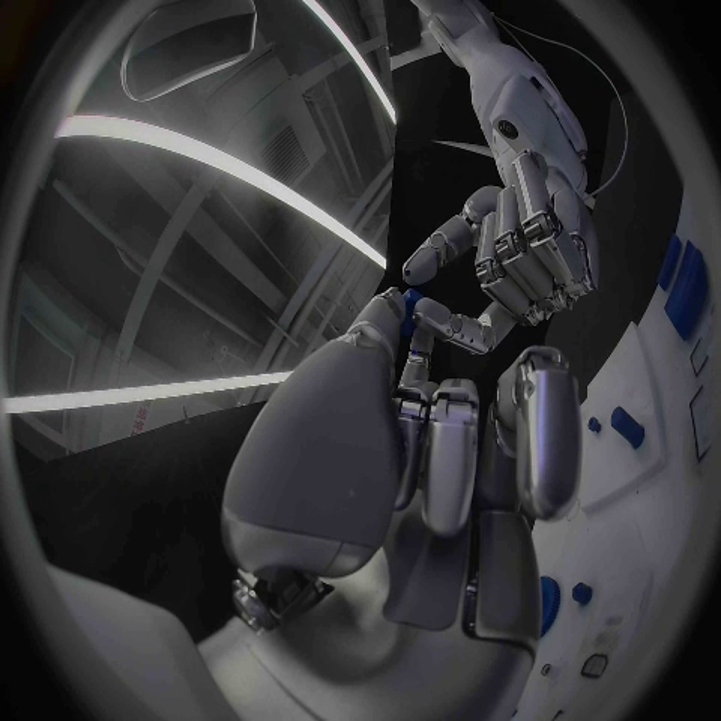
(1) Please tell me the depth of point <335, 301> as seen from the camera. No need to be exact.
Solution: 331 centimeters or so.
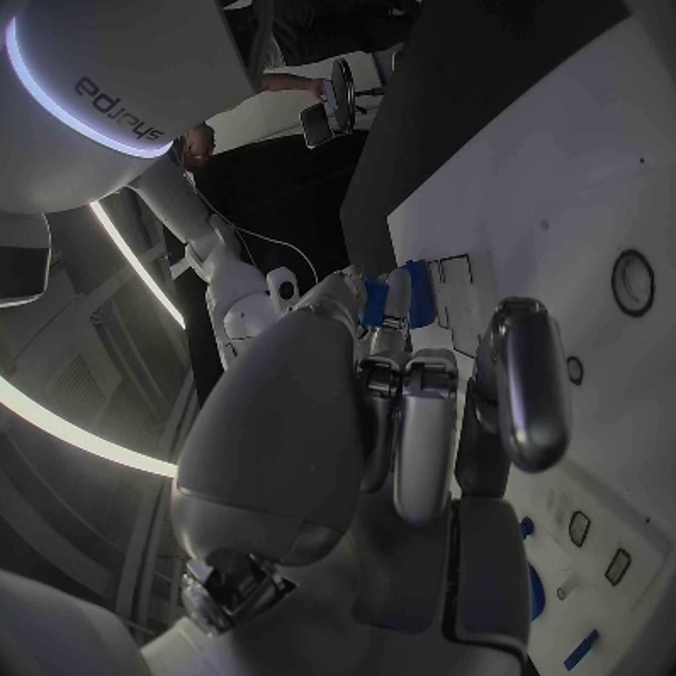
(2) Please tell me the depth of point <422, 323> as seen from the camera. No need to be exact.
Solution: 24 centimeters or so.
